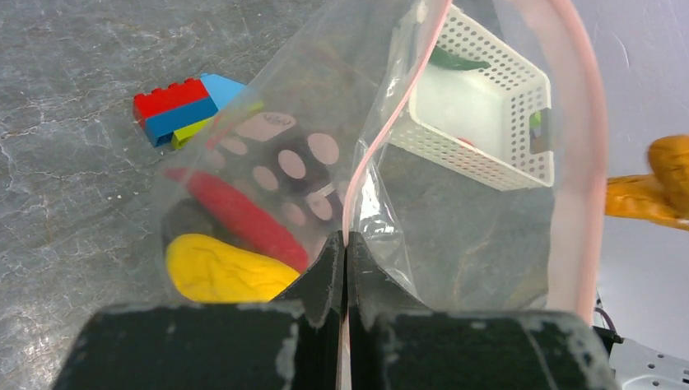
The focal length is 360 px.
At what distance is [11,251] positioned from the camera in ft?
0.914

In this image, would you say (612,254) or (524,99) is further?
(612,254)

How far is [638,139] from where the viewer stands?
0.591 meters

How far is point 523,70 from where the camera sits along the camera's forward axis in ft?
1.937

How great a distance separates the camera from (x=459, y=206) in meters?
0.544

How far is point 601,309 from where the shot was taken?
68.7 centimetres

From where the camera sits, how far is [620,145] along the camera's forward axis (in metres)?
0.614

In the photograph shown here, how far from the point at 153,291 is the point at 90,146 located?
5.54 inches

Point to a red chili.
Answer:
(244,215)

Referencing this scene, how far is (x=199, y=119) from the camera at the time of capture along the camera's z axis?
0.339 metres

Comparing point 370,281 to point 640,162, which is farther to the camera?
point 640,162

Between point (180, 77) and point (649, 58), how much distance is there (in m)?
0.696

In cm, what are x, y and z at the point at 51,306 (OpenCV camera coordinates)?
(-23.2, 8.8, 28.4)

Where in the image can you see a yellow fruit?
(223, 269)

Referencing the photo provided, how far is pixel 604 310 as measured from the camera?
697 millimetres

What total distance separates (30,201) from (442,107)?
1.689 ft

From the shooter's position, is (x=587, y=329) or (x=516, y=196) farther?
(x=516, y=196)

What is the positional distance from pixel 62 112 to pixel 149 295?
0.177 metres

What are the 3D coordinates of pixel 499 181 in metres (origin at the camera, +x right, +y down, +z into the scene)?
(0.247, -0.022, 0.561)
